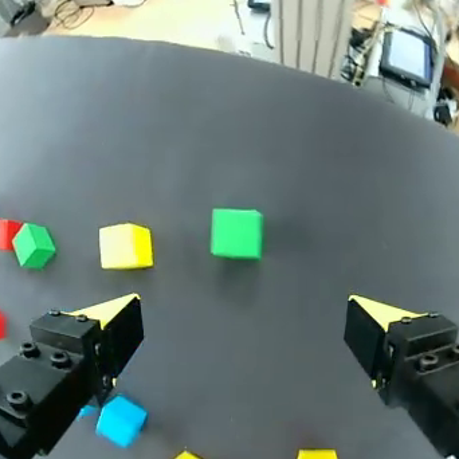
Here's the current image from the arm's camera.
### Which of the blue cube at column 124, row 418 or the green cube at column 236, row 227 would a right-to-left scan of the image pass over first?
the green cube

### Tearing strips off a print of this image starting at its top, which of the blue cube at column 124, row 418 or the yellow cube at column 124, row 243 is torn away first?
the yellow cube

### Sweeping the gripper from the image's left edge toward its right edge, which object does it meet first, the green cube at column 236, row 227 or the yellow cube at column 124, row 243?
the yellow cube

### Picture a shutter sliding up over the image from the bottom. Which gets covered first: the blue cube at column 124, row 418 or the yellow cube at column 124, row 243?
the blue cube

